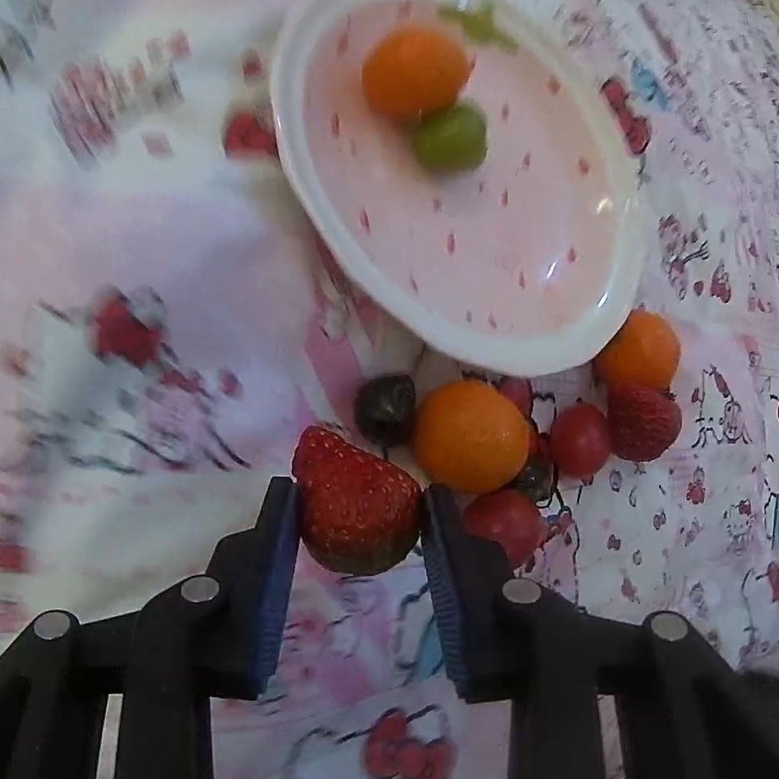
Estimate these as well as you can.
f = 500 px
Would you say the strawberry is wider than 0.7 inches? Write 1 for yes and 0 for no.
1

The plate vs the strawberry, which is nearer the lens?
strawberry

